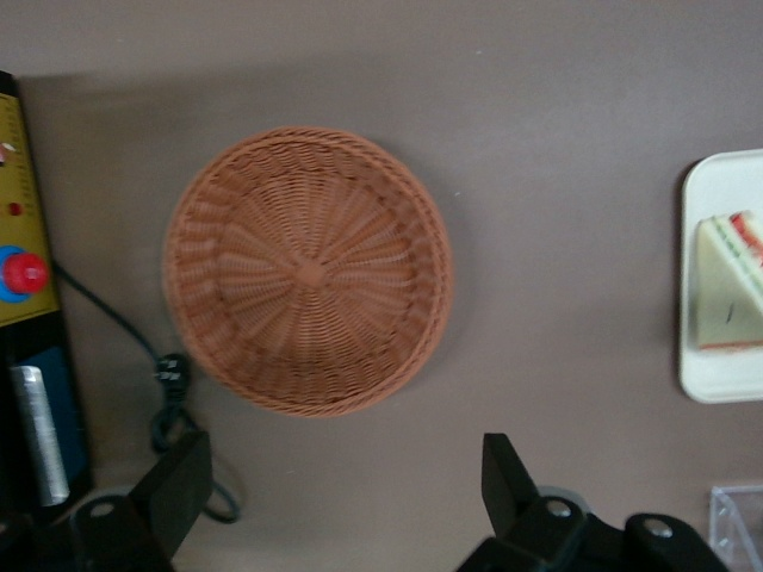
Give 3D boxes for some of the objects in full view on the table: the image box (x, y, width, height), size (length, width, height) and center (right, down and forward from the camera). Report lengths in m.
1. brown wicker basket: [165, 128, 288, 289], [0.283, 0.282, 0.059], [-0.074, -0.011, 0.488] m

